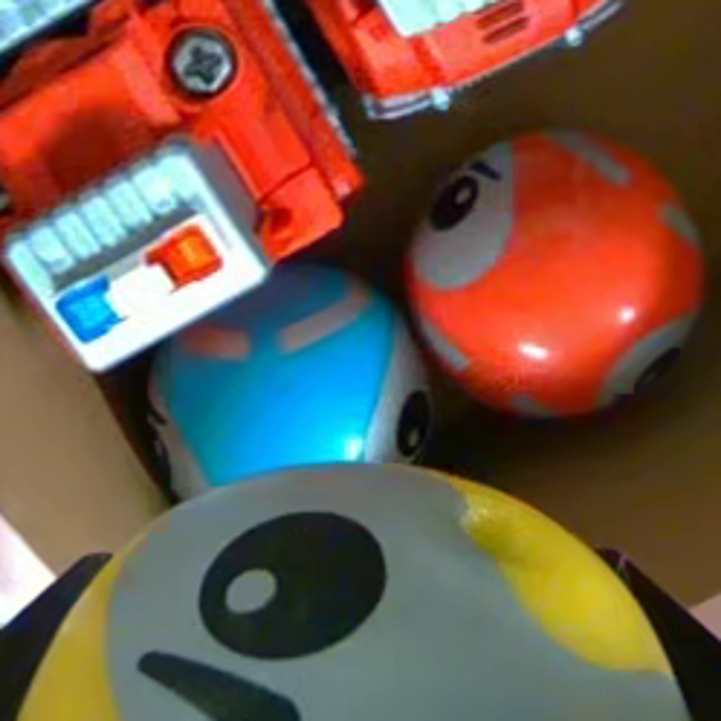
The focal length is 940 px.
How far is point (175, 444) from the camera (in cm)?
18.3
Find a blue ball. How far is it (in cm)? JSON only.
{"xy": [288, 383], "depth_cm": 17.6}
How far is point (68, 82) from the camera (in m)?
0.14
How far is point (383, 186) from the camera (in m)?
0.22
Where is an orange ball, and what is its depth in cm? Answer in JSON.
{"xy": [560, 253], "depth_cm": 17.4}
